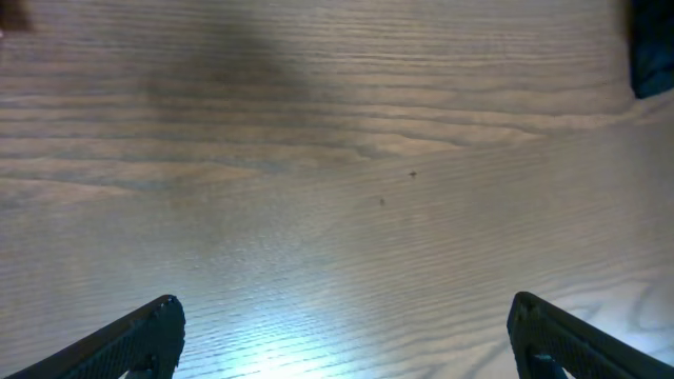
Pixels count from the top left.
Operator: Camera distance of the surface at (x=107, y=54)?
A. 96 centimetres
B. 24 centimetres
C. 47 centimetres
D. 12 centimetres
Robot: B. 24 centimetres
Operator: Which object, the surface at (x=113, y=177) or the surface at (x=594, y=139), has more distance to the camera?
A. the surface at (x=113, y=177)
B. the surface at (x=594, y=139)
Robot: B. the surface at (x=594, y=139)
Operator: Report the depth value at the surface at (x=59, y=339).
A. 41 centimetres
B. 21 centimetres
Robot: B. 21 centimetres
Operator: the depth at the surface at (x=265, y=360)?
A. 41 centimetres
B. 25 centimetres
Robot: B. 25 centimetres
